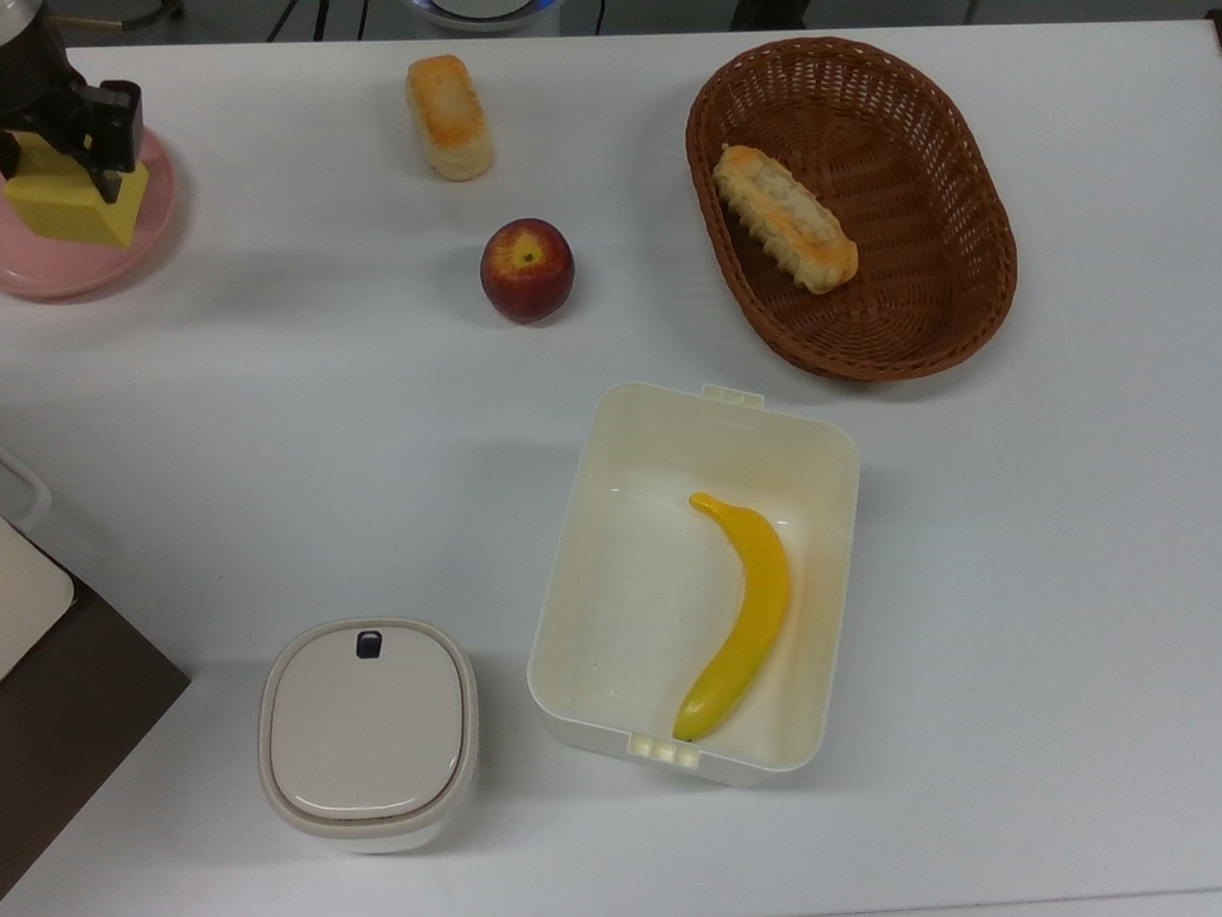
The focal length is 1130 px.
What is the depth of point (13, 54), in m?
0.586
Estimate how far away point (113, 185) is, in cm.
73.0
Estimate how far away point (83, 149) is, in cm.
68.2
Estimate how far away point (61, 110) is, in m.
0.648
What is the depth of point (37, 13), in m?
0.596
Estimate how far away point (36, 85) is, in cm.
61.3
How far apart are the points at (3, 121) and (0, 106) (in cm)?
6.1
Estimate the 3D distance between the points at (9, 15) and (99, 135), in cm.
14.6
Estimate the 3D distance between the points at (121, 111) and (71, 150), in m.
0.050
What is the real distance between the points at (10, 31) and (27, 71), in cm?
3.7
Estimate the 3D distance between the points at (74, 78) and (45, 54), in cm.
4.1
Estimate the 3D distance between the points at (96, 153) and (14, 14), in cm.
13.8
